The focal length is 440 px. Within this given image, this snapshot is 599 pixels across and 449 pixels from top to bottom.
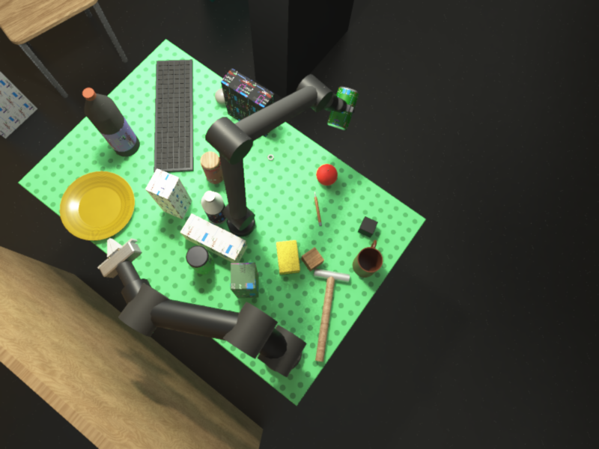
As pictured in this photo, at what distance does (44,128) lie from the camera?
2.33m

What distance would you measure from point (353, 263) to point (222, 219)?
1.440 ft

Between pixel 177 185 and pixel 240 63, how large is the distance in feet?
4.86

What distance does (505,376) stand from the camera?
2.07m

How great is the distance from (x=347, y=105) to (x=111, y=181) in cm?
79.7

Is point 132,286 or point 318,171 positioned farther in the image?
point 318,171

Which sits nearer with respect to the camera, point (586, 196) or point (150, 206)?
point (150, 206)

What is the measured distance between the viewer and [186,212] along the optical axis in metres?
1.42

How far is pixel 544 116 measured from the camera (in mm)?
2483

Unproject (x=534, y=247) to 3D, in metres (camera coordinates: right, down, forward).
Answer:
(1.215, 0.118, 2.259)

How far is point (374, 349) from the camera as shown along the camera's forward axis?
208.1 cm

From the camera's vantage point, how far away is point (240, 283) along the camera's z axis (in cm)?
116.7

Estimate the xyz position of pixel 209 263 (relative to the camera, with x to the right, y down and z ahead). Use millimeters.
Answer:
(-268, 117, 1296)

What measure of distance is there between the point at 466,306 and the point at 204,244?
1.44 metres

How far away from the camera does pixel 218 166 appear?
1.35m

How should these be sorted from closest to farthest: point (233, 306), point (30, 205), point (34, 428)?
point (233, 306) → point (34, 428) → point (30, 205)

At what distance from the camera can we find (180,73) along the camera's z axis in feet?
5.08

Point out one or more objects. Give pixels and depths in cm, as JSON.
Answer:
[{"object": "sponge", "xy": [287, 257], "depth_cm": 135.5}, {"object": "bottle", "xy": [110, 123], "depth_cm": 127.1}, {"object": "can", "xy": [344, 116], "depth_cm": 134.3}]
